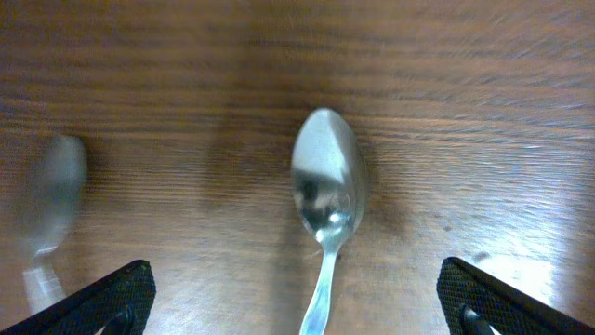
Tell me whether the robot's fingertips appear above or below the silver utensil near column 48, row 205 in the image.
Below
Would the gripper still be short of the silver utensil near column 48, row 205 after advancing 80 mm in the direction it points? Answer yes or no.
No
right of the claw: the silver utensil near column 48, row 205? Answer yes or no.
No
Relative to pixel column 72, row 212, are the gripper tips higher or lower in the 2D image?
Lower
